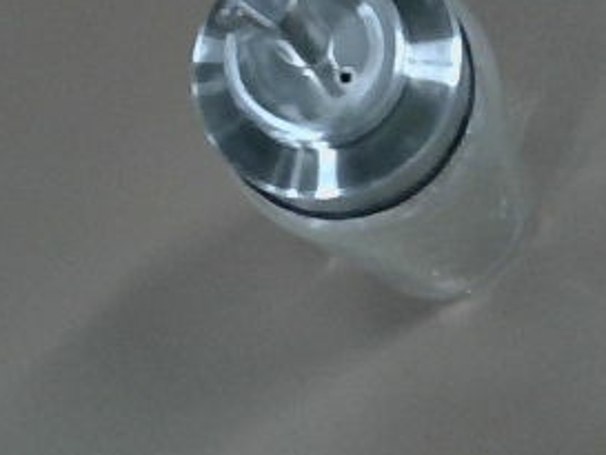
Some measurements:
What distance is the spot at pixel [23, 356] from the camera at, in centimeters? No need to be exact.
It's 38cm away.
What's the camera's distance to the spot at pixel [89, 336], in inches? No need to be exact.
It's 15in away.
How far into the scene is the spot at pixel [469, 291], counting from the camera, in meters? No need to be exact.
Depth: 0.34m.
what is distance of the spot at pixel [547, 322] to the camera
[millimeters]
About 333mm from the camera.
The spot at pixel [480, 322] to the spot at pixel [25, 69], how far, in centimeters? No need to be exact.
Just about 20cm.
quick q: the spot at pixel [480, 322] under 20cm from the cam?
no
